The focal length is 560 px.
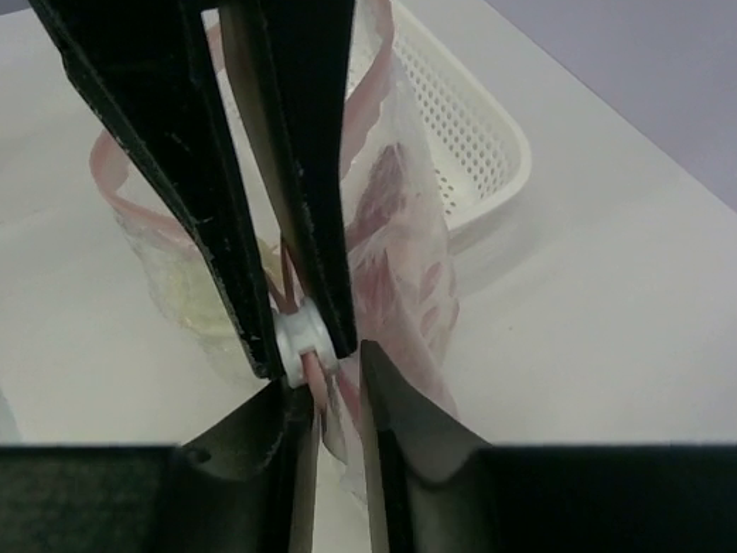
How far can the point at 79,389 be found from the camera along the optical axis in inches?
15.93

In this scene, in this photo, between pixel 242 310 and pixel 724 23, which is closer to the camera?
pixel 242 310

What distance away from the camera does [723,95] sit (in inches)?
22.66

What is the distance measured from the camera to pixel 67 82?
0.561m

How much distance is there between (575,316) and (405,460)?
47.9 centimetres

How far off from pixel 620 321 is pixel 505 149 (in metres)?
0.191

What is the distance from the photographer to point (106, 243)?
1.547ft

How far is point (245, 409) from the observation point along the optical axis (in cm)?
9.4

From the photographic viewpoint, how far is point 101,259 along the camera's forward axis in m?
0.462

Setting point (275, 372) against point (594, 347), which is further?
point (594, 347)

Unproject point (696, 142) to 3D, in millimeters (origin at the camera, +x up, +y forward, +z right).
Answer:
(148, 619, 360)

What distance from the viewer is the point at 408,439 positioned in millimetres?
81

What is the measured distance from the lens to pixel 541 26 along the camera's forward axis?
2.323 ft

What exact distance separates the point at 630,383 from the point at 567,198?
203 millimetres

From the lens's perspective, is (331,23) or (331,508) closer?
(331,23)

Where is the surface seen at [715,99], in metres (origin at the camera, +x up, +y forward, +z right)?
(0.183, 0.584, 0.358)

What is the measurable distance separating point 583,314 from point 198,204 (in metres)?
0.489

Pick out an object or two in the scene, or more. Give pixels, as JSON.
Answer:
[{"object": "zip-top bag", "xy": [389, 238]}]
